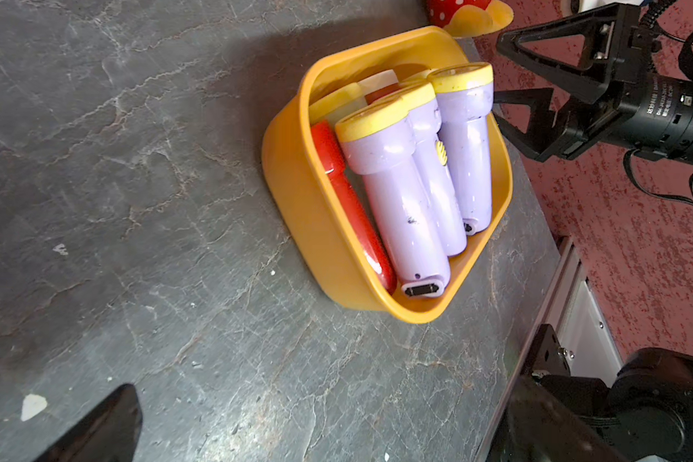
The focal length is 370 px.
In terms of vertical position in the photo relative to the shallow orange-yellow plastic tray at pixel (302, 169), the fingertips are further down.
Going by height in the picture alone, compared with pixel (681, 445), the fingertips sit higher.
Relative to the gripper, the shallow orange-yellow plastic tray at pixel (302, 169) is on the left.
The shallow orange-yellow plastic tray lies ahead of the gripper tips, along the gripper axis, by 12.9 cm.
